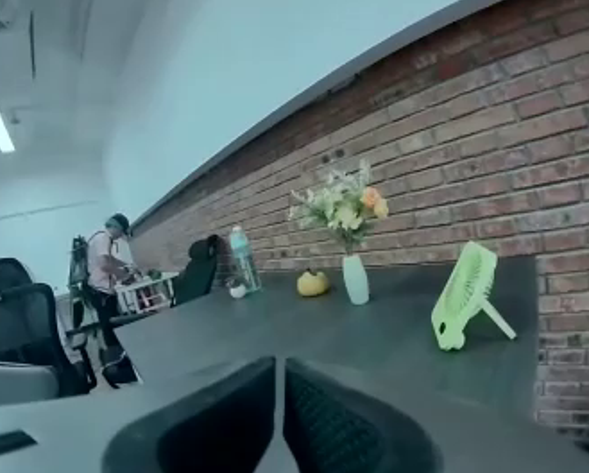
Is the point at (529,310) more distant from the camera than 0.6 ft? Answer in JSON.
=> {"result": true}
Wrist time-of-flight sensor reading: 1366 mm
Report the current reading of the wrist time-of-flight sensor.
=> The wrist time-of-flight sensor reads 1366 mm.
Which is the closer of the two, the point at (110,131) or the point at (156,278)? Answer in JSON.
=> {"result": "point at (156,278)"}
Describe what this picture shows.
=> A gripper reaches over a dark tabletop holding several small items beside a brick wall, with office chairs and a person in the background.
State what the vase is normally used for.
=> Holding flowers
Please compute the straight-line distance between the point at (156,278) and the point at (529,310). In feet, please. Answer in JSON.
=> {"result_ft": 8.5}
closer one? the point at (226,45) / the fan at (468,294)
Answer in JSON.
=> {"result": "fan at (468,294)"}
